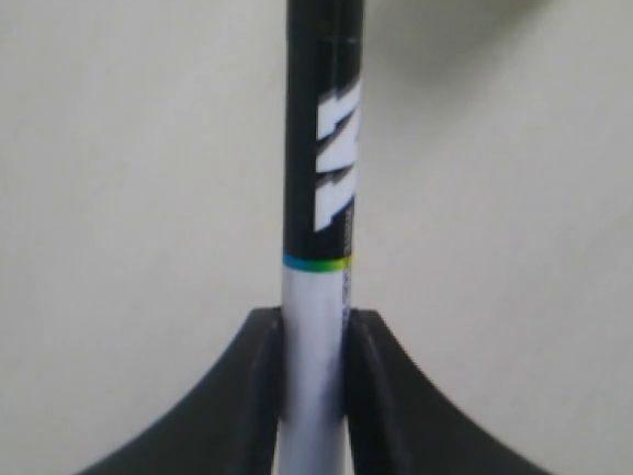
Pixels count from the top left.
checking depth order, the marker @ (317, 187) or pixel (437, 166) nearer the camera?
the marker @ (317, 187)
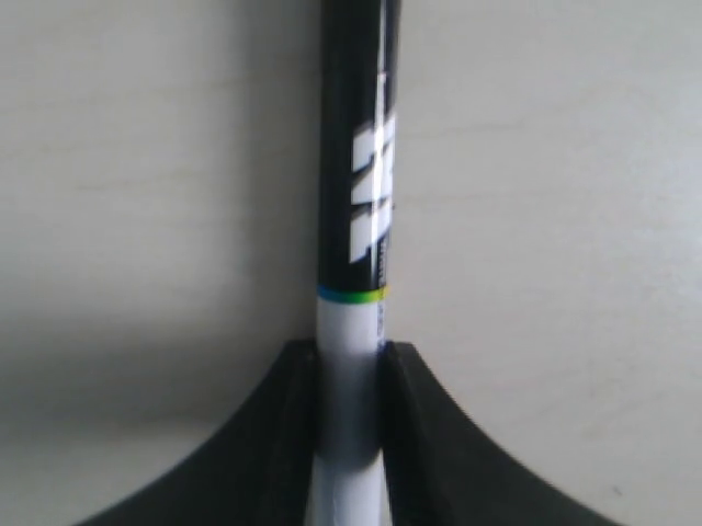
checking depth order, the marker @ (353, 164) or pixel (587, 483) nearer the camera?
the marker @ (353, 164)
